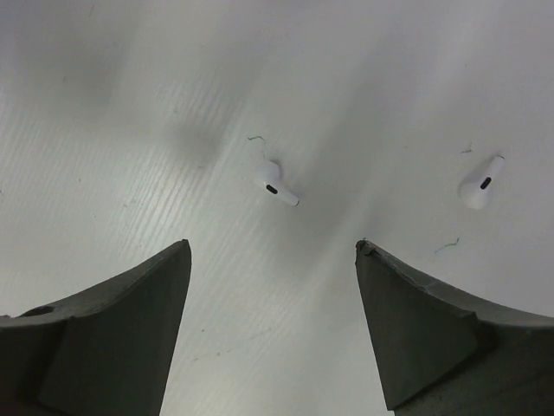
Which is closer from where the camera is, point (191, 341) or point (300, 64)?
point (300, 64)

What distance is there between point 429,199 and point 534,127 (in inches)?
2.73

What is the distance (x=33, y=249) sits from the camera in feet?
0.762

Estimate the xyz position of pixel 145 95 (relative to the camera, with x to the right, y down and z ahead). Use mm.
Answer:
(-80, -69, 205)

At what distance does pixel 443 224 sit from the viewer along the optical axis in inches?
8.12

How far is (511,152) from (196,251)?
20.1 centimetres

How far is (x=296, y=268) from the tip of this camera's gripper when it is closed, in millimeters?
75

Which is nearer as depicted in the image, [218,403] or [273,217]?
[273,217]

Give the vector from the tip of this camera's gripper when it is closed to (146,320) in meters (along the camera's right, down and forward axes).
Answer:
(-0.036, 0.015, -0.052)

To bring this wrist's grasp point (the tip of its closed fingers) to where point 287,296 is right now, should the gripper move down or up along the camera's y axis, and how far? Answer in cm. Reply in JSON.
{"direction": "down", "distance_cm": 4.1}

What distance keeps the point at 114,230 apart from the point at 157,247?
0.100 ft

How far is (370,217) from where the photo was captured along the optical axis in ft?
0.686

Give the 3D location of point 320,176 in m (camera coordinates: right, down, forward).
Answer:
(0.027, -0.020, 0.206)

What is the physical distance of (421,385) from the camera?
0.275 feet

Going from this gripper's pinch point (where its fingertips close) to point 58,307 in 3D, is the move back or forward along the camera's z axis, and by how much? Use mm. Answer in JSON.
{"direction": "back", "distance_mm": 72}

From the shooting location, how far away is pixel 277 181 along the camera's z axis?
0.202 m

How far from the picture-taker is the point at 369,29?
18.7 cm

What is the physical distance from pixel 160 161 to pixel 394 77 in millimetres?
149

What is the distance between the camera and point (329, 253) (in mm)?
216

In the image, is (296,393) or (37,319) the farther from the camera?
(296,393)

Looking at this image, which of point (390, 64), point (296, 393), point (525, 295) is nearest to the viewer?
point (390, 64)

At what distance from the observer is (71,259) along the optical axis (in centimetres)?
23.2

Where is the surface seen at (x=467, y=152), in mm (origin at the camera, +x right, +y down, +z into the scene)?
(111, -33, 197)

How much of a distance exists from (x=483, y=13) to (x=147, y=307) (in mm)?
218

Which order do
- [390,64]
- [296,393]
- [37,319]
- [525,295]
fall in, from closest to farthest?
[37,319], [390,64], [525,295], [296,393]

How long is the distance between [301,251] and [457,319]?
152mm

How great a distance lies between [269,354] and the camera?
0.235 metres
